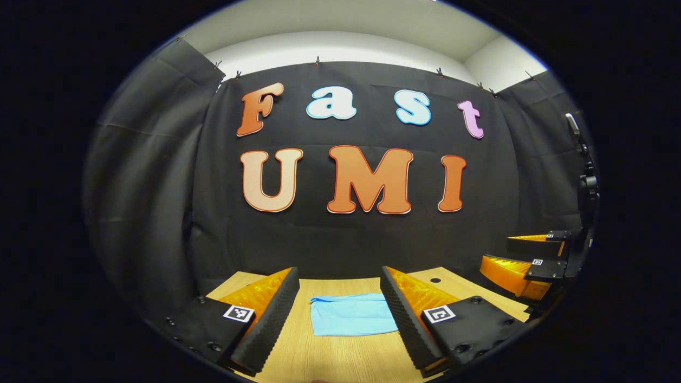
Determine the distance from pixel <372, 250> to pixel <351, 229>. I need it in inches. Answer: 6.2 inches
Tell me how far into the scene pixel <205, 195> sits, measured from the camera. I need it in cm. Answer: 73.8 centimetres
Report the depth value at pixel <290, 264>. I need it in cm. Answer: 78.7 centimetres
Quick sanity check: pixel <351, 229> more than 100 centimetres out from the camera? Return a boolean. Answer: False
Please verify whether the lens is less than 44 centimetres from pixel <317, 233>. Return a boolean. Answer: False
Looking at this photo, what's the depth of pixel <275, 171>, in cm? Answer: 78.6 centimetres
